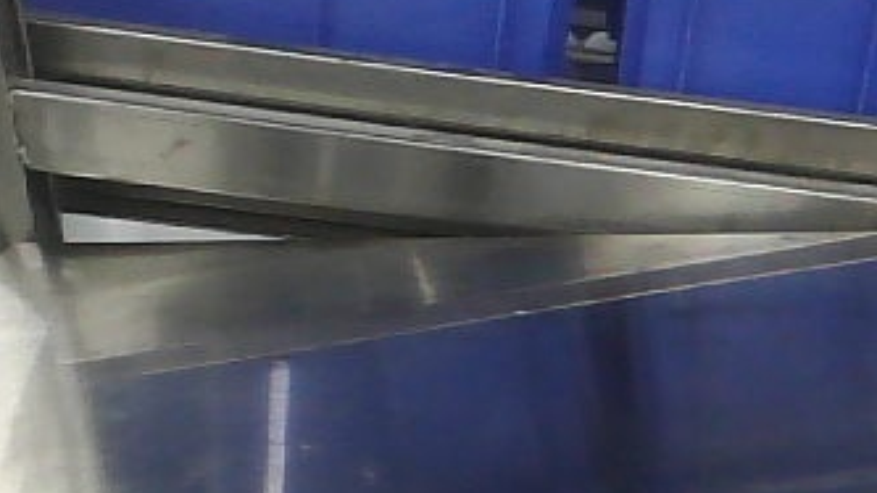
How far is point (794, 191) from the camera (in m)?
0.698
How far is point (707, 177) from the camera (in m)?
0.695
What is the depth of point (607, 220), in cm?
67.0
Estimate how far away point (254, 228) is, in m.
0.734
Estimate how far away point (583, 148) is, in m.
0.693
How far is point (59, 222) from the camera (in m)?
0.701
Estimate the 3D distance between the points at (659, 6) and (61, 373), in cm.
37.7
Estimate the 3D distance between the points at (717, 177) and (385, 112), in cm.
18.0
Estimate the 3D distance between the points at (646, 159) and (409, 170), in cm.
12.9
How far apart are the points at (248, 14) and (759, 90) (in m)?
0.287
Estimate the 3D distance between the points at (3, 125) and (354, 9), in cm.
19.7
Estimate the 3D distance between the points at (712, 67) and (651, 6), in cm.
4.7
